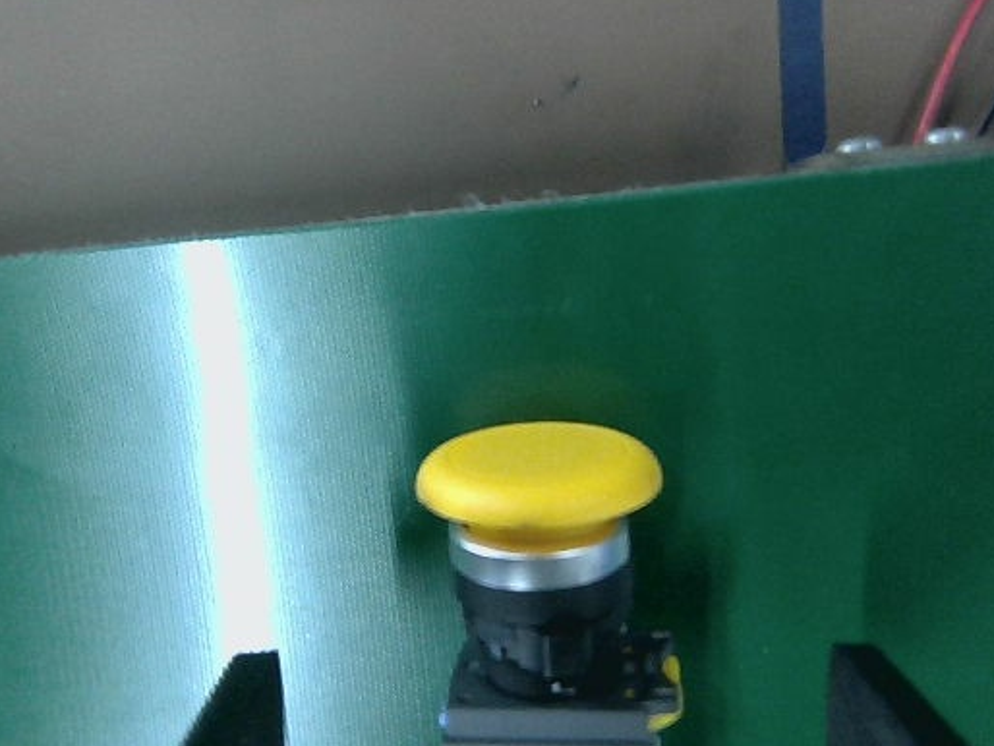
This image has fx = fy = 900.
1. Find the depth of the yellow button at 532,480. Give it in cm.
14.5
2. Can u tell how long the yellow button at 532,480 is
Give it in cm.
4.1
